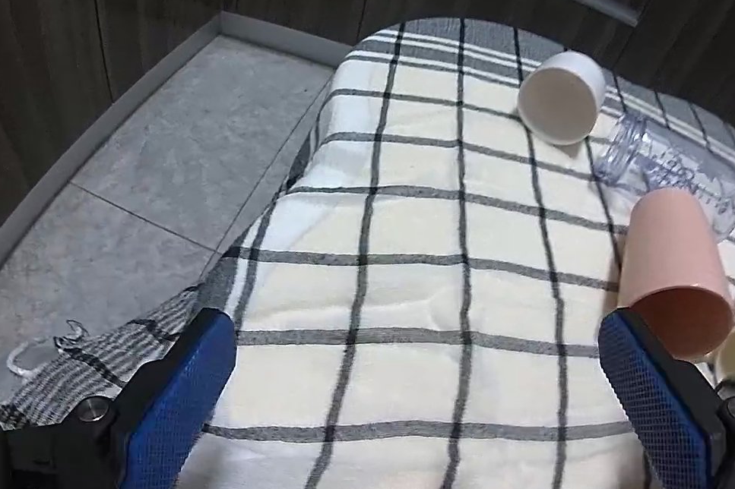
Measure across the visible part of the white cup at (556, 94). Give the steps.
Real size ≈ 6.7 cm
Endpoints: (522, 83), (599, 109)
Apparent size = sqrt((599 - 522)^2 + (109 - 83)^2) = 81 px
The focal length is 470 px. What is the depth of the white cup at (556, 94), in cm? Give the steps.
Distance from the camera = focal length * real size / apparent size = 470 * 6.7 / 81 = 38.9 cm
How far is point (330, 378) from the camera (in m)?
0.212
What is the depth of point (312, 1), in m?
1.073
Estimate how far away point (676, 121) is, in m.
0.495
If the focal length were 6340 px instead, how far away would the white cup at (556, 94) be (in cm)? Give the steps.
Distance from the camera = focal length * real size / apparent size = 6340 * 6.7 / 81 = 524.4 cm
